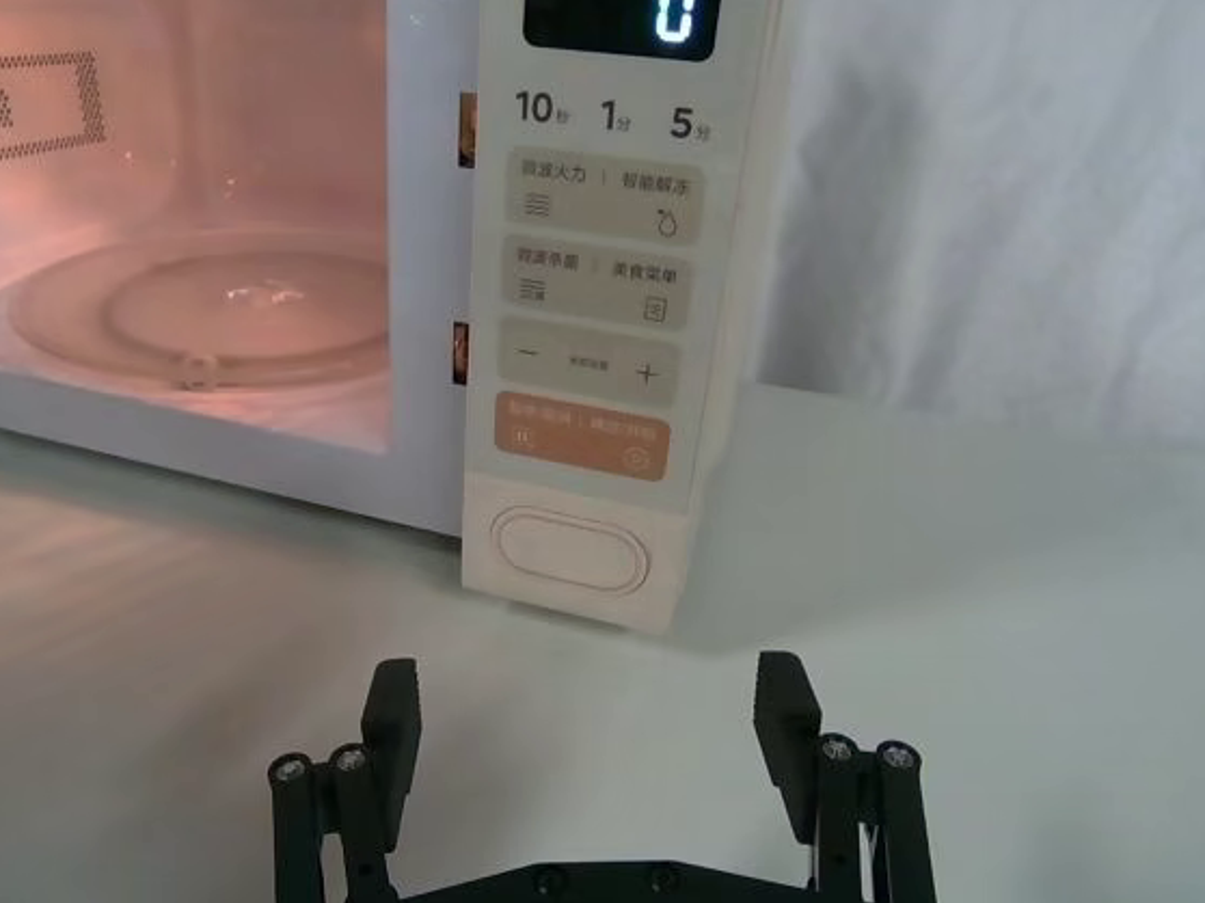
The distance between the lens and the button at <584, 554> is 12 inches.
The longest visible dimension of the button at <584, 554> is 2 inches.
